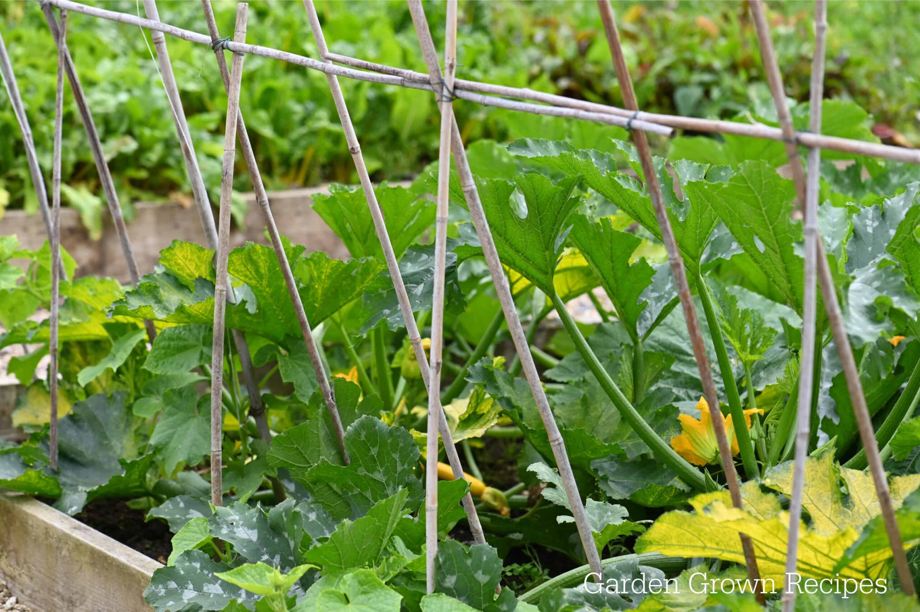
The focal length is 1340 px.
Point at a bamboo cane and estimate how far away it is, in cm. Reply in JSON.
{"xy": [55, 241], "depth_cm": 212.9}
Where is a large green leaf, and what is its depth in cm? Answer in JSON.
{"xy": [632, 191], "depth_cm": 173.8}
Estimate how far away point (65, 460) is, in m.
2.186
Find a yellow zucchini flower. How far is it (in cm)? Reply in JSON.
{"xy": [705, 435], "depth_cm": 186.3}
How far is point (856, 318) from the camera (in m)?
1.522
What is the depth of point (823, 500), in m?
1.628
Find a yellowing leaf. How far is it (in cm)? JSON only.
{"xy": [38, 406], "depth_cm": 233.7}
